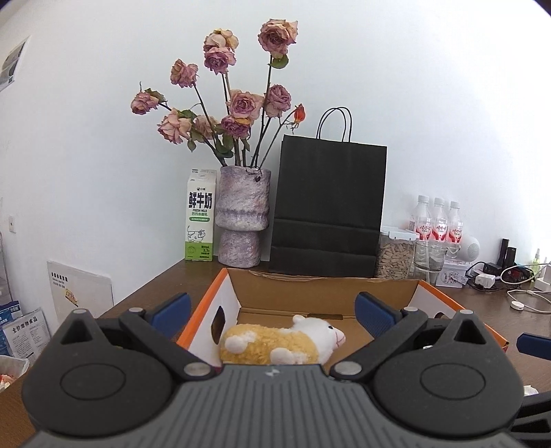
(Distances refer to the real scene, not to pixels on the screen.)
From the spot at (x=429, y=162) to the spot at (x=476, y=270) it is three hundred ninety millimetres.
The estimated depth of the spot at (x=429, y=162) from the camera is six hundred forty-seven millimetres.
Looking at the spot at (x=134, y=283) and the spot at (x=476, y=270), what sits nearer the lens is the spot at (x=476, y=270).
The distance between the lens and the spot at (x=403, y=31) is five hundred eighty-three millimetres.
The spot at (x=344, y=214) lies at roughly five hundred eighty-three millimetres from the camera.
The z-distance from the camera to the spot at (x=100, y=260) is seven hundred eighty-three millimetres.
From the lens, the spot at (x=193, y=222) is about six hundred twenty-six millimetres away.
